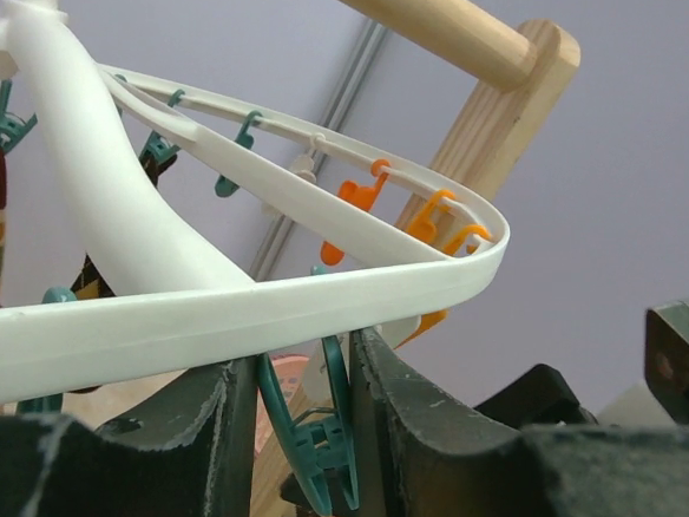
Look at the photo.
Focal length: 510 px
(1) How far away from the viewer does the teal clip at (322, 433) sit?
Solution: It's about 6 in away.
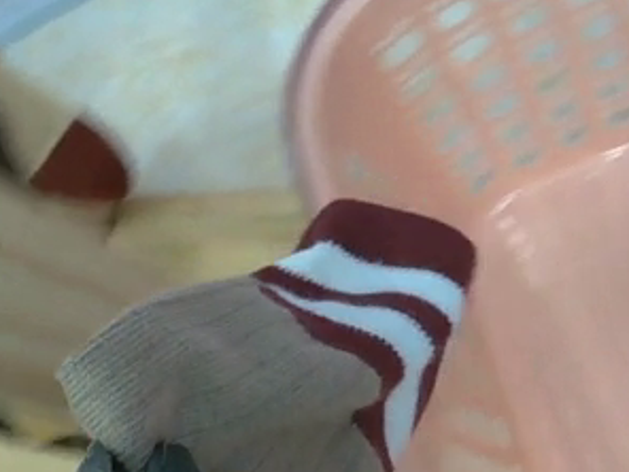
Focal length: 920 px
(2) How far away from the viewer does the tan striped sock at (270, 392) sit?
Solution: It's about 6 in away.
